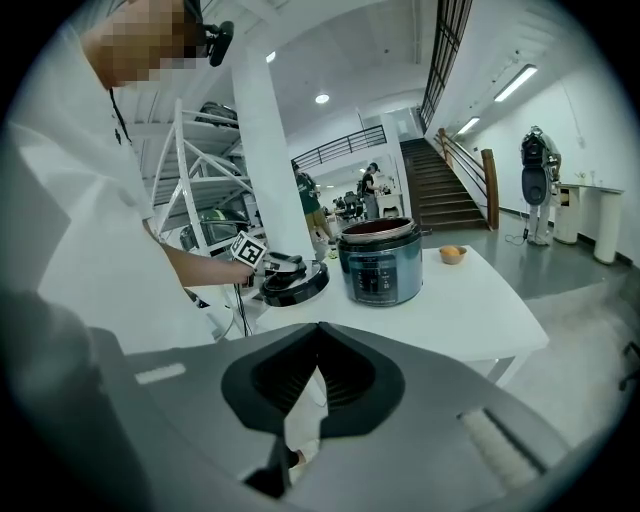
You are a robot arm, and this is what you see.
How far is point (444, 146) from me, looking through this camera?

285.1 centimetres.

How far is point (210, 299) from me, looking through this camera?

106.9 centimetres.

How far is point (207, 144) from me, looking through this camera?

92.3 centimetres.

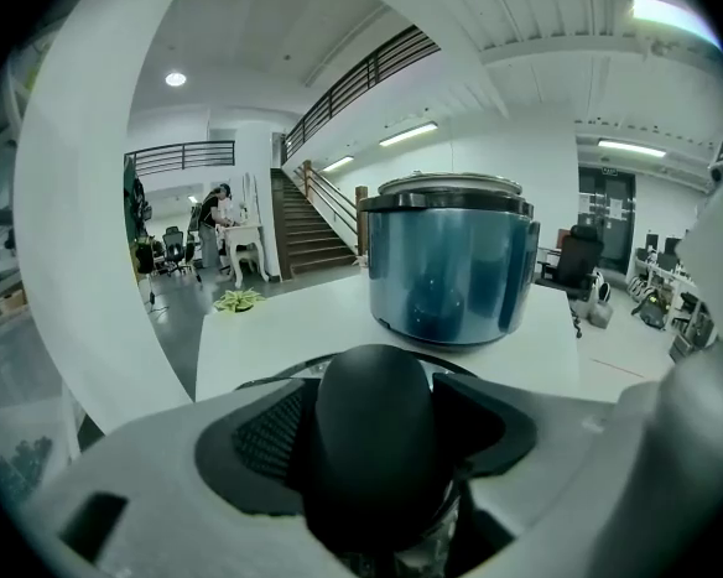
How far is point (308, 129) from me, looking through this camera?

374.6 centimetres.

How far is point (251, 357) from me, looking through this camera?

23.3 centimetres.

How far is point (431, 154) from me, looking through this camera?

289.5 centimetres.

